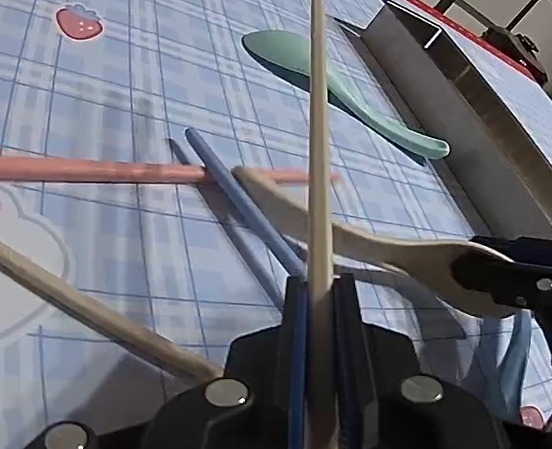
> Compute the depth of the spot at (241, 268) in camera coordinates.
19 centimetres
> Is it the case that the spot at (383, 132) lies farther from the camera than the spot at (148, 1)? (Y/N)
Y
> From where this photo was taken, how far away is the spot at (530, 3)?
164 centimetres
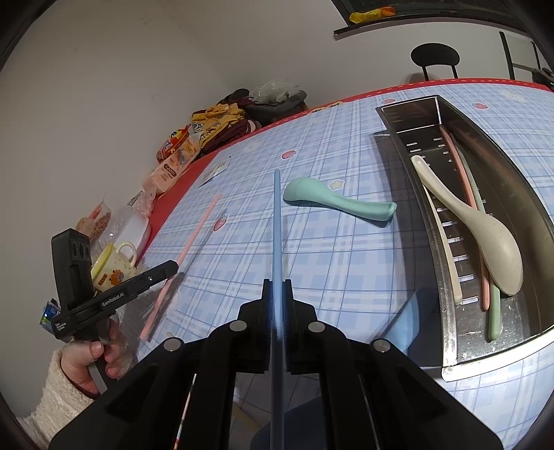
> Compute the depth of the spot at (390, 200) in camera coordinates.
17 centimetres
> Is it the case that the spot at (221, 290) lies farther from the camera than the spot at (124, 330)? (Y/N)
N
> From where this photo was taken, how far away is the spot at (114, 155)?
61 centimetres
